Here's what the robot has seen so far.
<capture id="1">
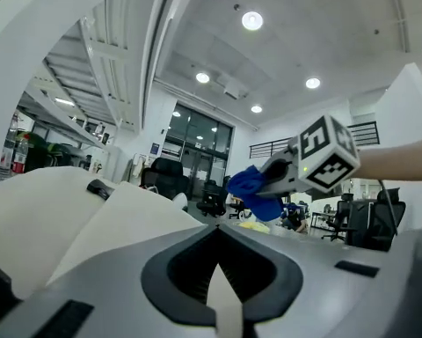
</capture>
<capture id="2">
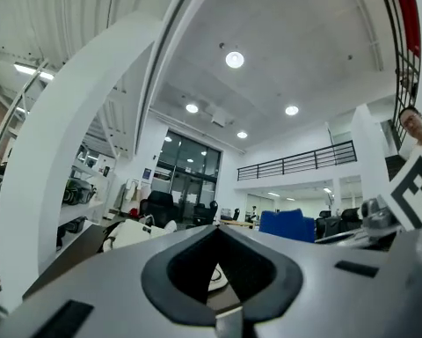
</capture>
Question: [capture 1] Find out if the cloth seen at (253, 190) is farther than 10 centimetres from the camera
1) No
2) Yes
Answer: 2)

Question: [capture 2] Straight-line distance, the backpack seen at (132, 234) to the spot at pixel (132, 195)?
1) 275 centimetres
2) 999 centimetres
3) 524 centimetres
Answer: 3)

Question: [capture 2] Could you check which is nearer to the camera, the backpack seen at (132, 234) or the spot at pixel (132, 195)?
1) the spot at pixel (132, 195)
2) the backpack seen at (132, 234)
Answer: 2)

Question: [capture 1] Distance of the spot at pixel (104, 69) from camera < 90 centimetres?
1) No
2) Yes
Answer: 1)

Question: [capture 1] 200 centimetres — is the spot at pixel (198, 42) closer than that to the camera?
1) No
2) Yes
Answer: 1)

